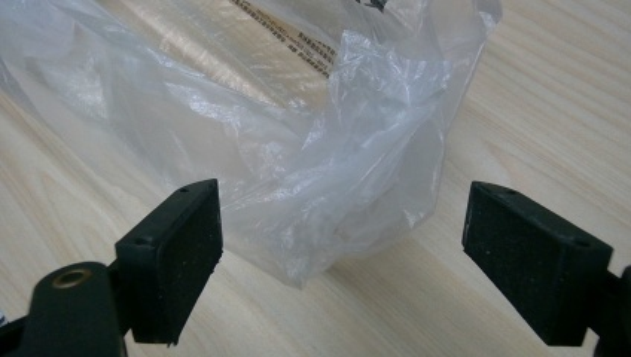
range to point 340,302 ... 17.0 centimeters
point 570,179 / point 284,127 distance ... 16.0 centimeters
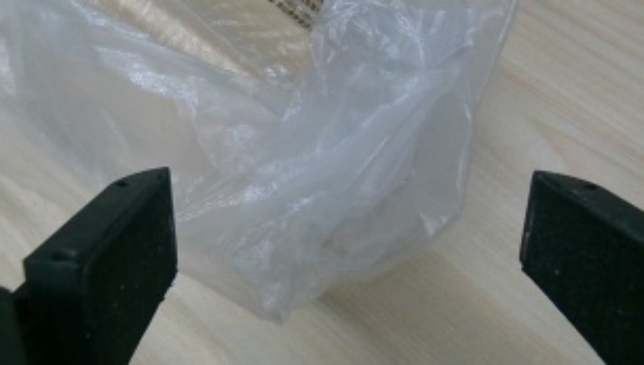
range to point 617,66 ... 19.6 centimeters
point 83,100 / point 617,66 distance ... 24.0 centimeters
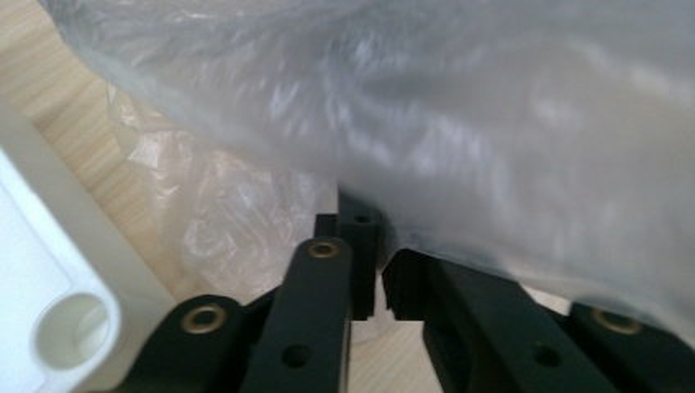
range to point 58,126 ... 18.9 centimeters
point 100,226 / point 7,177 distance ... 7.0 centimeters
